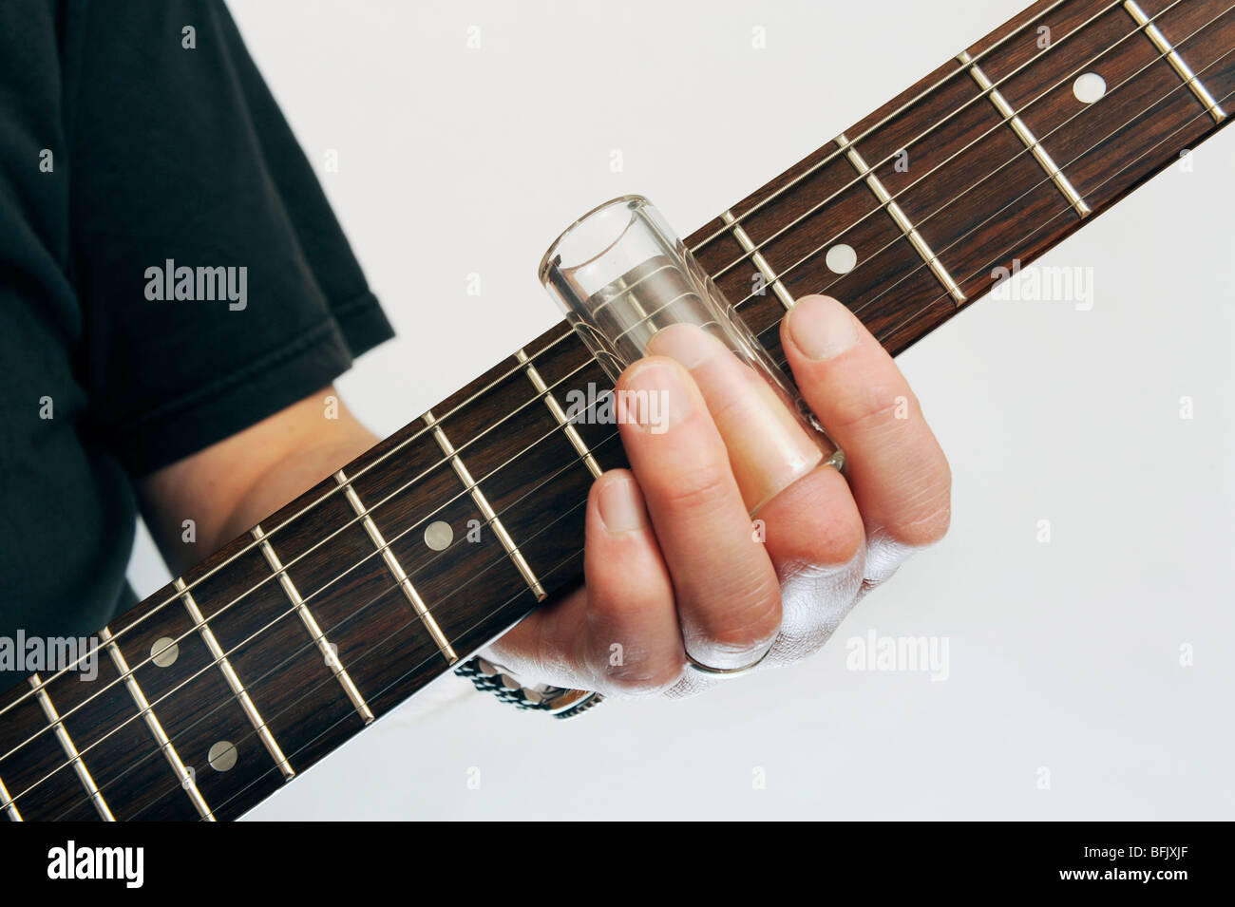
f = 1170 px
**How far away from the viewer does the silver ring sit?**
roughly 24.5 centimetres

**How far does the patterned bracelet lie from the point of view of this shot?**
roughly 29.8 centimetres

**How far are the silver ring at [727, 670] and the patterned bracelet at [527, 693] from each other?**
roughly 7.2 centimetres

